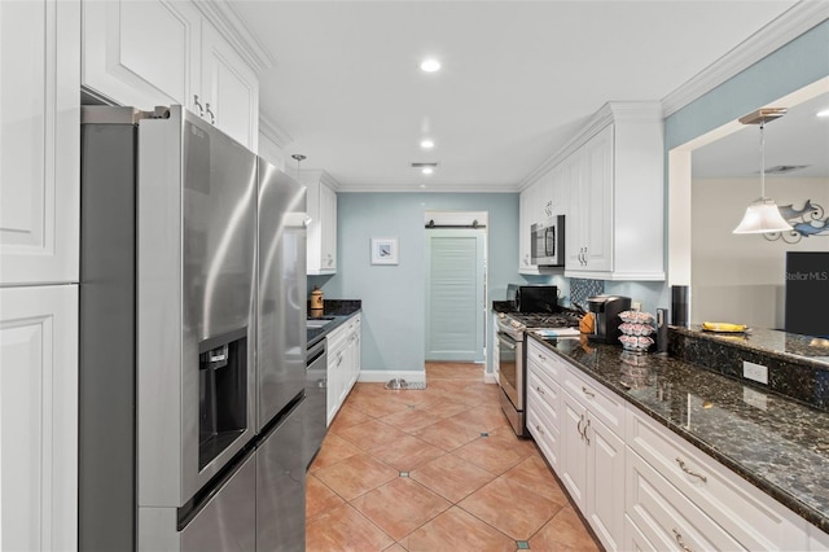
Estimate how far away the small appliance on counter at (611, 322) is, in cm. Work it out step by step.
Endpoints: (609, 294), (609, 344)
Real size ~ 33.5 cm
Size in pixels = 344 - 294 = 50 px
Focal length ~ 370 px
Depth = focal length * real size / size in pixels = 370 * 33.5 / 50 = 247.9 cm
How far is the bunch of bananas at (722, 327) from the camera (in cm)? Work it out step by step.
Endpoints: (701, 327), (747, 328)
Real size ~ 26.0 cm
Size in pixels = sqrt((747 - 701)**2 + (328 - 327)**2) = 46 px
Depth = focal length * real size / size in pixels = 370 * 26.0 / 46 = 209.1 cm
